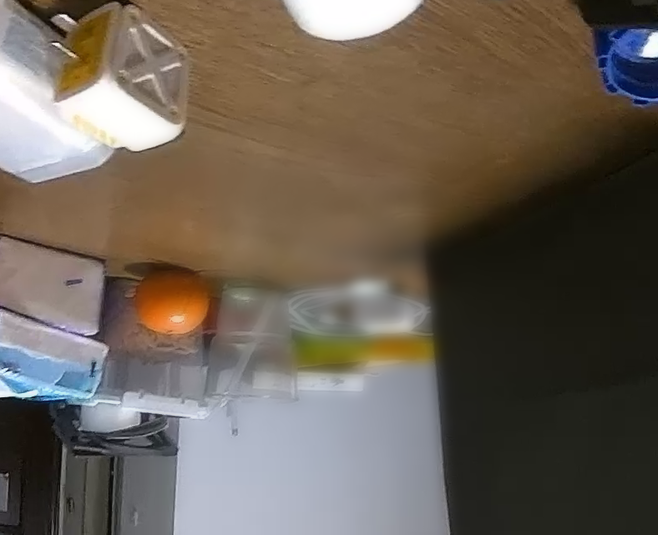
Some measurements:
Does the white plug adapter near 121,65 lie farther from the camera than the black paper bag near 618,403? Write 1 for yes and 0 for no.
0
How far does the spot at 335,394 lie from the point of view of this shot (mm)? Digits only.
3200
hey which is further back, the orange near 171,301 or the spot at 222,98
orange near 171,301
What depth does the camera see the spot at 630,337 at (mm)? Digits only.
327
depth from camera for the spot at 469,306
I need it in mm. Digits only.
453
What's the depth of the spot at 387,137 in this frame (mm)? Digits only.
306
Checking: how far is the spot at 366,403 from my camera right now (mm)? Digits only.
3301
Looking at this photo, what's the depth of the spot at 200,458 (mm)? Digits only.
2742
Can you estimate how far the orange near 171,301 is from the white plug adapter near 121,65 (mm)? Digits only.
342
